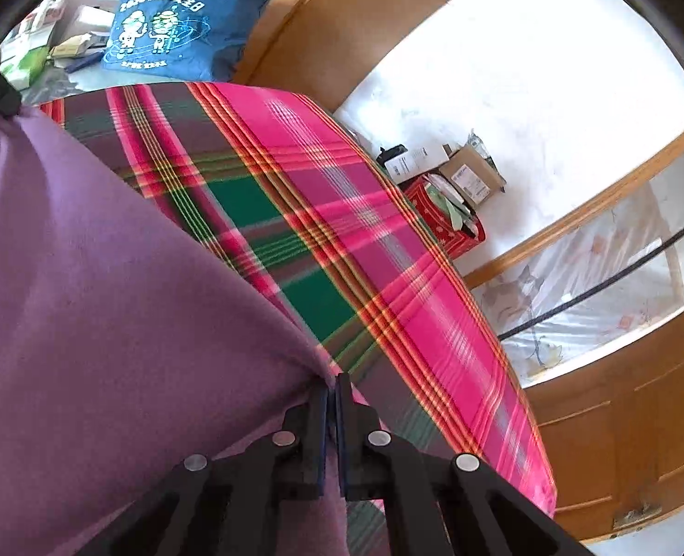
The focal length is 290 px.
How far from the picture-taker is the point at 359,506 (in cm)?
10.6

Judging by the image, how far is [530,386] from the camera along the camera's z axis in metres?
1.336

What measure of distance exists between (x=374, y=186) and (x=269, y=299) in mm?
183

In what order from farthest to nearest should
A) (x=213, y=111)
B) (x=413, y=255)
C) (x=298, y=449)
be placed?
(x=413, y=255)
(x=213, y=111)
(x=298, y=449)

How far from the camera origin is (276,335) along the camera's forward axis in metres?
0.106

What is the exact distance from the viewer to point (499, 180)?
82.7cm

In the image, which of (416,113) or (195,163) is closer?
(195,163)

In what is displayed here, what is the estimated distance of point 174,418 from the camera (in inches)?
2.91

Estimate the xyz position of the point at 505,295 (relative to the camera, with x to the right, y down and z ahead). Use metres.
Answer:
(0.846, 0.070, 1.291)

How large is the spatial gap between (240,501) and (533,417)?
0.403 metres

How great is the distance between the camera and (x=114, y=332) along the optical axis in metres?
0.070

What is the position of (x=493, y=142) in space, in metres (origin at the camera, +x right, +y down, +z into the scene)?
(0.565, -0.521, 0.868)

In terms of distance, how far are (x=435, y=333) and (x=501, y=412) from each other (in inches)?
5.08

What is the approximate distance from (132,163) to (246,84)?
2.730 ft

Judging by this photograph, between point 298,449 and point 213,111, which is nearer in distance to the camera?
point 298,449

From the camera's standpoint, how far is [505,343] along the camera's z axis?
137.3cm

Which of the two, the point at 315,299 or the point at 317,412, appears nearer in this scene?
the point at 317,412

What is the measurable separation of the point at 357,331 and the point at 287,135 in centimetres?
18.0

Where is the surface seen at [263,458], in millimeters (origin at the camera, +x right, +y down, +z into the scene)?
(-20, 46, 60)

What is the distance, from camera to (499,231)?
0.979 metres

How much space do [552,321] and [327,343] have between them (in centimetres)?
153.9

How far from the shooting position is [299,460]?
6.4cm

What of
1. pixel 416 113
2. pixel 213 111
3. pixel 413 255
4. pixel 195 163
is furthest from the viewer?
pixel 416 113
